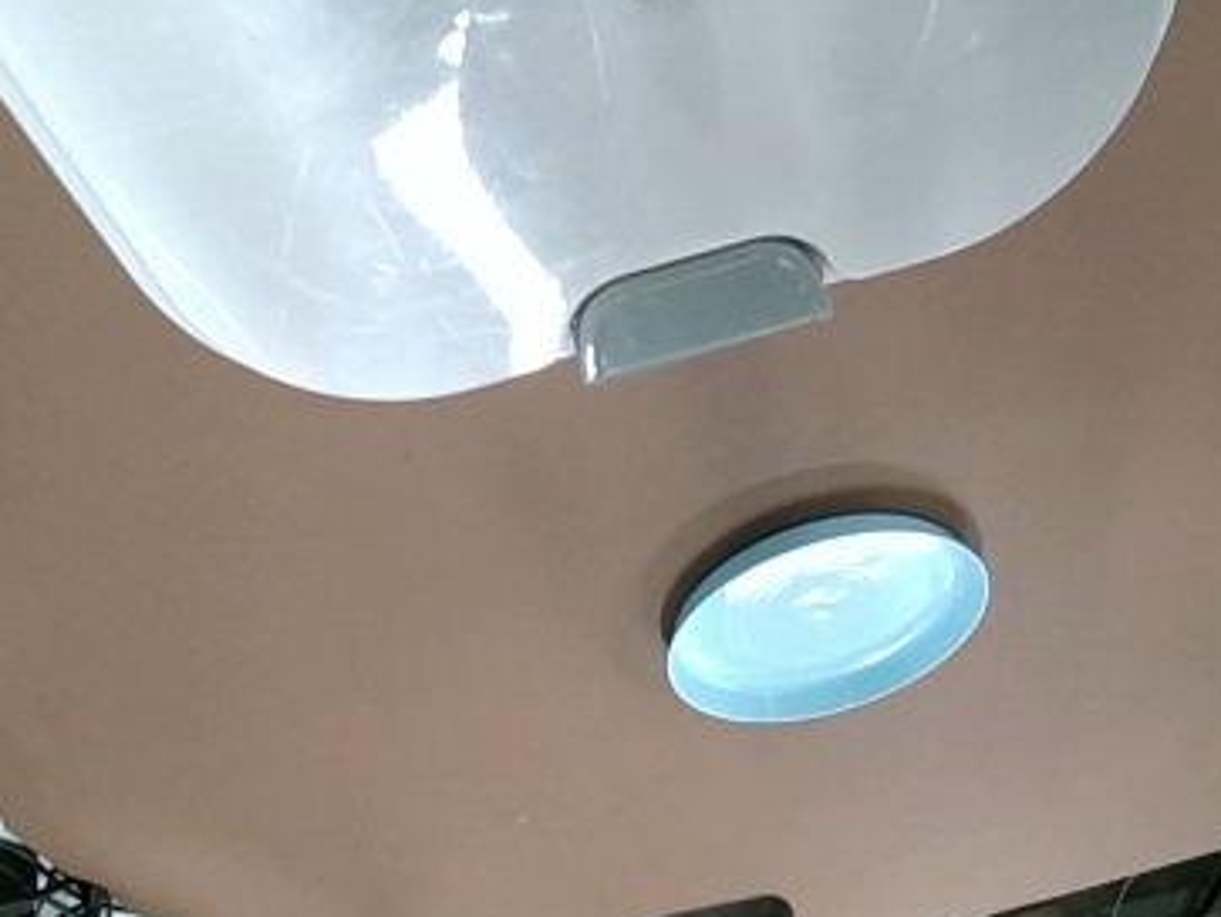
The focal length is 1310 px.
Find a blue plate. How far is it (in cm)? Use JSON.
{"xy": [828, 618], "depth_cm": 73.6}
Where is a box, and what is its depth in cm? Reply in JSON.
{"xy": [231, 170], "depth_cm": 26.1}
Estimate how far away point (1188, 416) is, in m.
0.666
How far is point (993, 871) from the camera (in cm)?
117.9
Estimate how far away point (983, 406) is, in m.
0.622
